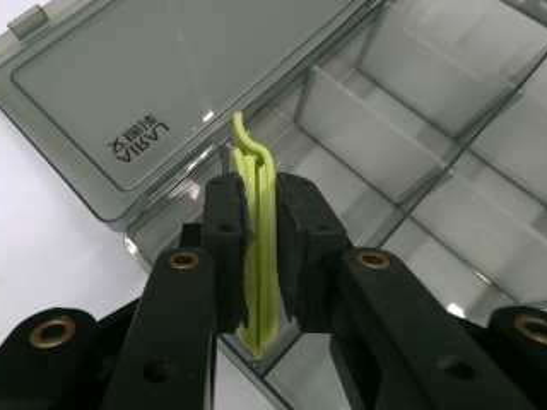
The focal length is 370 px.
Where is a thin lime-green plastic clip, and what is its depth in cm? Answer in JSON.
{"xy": [258, 231], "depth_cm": 9.3}
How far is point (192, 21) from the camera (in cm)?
20.2
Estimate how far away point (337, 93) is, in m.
0.144
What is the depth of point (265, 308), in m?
0.086
